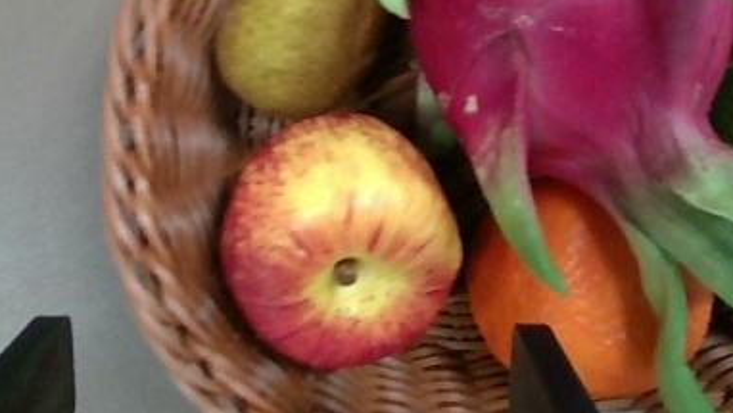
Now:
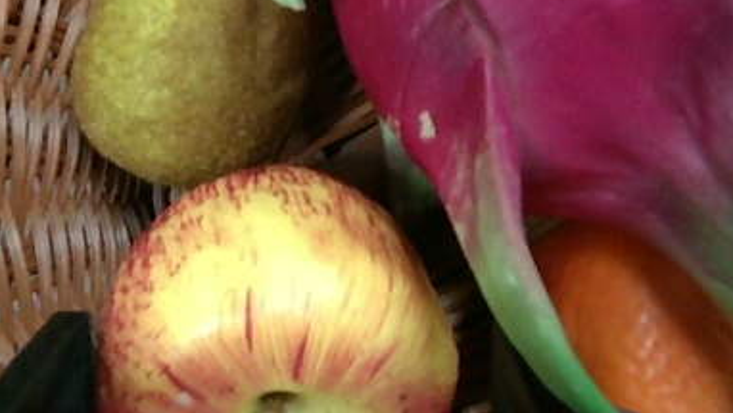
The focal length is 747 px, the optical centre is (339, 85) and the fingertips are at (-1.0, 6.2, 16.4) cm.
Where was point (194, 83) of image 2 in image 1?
[315, 50]
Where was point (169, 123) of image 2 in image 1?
[293, 75]
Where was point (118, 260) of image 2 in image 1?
[220, 160]
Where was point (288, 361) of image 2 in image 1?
[368, 239]
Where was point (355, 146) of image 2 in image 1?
[394, 104]
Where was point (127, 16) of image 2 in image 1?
out of view
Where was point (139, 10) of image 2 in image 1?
out of view
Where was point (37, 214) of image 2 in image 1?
[181, 121]
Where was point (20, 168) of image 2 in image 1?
[175, 88]
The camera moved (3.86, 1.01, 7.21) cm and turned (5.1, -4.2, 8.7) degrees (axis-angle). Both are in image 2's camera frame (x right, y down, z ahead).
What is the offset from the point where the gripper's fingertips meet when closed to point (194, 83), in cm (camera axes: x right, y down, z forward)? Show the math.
Match in image 1: (315, 50)
Lens distortion: small
Without the rotation = (315, 50) rotated by (-5.1, 4.2, -8.7) degrees = (370, 116)
Disparity in x = 370 - 194 = 176 px
Pixels from centre = 370 - 339 = 31 px
Depth = (focal length · move right - pixels from centre · move ahead) / disparity = (747 · 3.86 - 31 · 7.21) / 176 = (2883.42 - 223.51) / 176 = 2659.91 / 176 = 15.1 cm
Right of the camera = (x - centre x) · depth / focal length = (194 - 339) · 15.1 / 747 = -2.9 cm
Down from the camera = (y - centre y) · depth / focal length = (83 - 85) · 15.1 / 747 = 0.0 cm
From the fingertips = (right, down, depth) - fingertips = (-2.9, 0.0, 15.1) - (-1.0, 6.2, 16.4) = (-1.9, -6.2, -1.3) cm
Would closing now pinch that exact spot? no
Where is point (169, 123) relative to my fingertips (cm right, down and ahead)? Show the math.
Match in image 1: (293, 75)
Lens distortion: small
Without the rotation = (293, 75) rotated by (-5.1, 4.2, -8.7) degrees = (352, 144)
Disparity in x = 352 - 169 = 183 px
Pixels from centre = 352 - 339 = 13 px
Depth = (focal length · move right - pixels from centre · move ahead) / disparity = (747 · 3.86 - 13 · 7.21) / 183 = (2883.42 - 93.73) / 183 = 2789.69 / 183 = 15.2 cm
Right of the camera = (x - centre x) · depth / focal length = (169 - 339) · 15.2 / 747 = -3.5 cm
Down from the camera = (y - centre y) · depth / focal length = (123 - 85) · 15.2 / 747 = 0.8 cm
From the fingertips = (right, down, depth) - fingertips = (-3.5, 0.8, 15.2) - (-1.0, 6.2, 16.4) = (-2.5, -5.4, -1.2) cm
Would closing now pinch that exact spot? no
